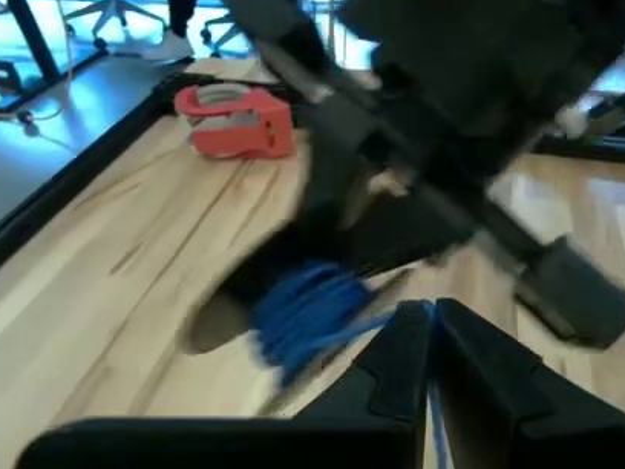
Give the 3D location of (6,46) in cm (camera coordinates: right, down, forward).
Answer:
(-180.8, -112.0, 320.7)

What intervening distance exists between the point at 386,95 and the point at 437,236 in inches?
2.04

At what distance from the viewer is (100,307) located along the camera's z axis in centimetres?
41.8

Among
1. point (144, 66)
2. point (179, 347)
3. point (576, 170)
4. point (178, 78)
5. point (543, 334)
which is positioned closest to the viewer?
point (543, 334)

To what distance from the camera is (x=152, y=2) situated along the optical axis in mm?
3303

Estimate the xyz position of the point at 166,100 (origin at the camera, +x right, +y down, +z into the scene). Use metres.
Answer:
(-0.185, -0.172, 0.665)

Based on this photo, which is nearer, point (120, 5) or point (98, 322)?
point (98, 322)

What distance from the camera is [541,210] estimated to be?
457 millimetres

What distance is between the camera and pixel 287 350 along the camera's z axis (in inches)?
5.96

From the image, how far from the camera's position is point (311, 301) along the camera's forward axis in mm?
161

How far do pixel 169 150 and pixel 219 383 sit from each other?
0.327m

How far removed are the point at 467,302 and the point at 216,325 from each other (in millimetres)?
267

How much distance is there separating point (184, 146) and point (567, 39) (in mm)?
527

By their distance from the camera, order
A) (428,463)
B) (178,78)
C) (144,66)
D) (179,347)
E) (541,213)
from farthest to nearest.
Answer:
(144,66), (178,78), (541,213), (179,347), (428,463)

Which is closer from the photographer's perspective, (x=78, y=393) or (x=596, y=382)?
(x=596, y=382)

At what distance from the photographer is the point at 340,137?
16.9 cm

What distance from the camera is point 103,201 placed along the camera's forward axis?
0.528m

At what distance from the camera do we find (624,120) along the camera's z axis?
1.579ft

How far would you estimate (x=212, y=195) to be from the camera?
0.520m

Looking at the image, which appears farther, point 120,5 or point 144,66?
point 120,5

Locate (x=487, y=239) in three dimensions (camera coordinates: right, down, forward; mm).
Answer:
(61, 2, 166)

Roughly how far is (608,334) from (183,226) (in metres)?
0.409

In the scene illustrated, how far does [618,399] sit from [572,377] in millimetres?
31
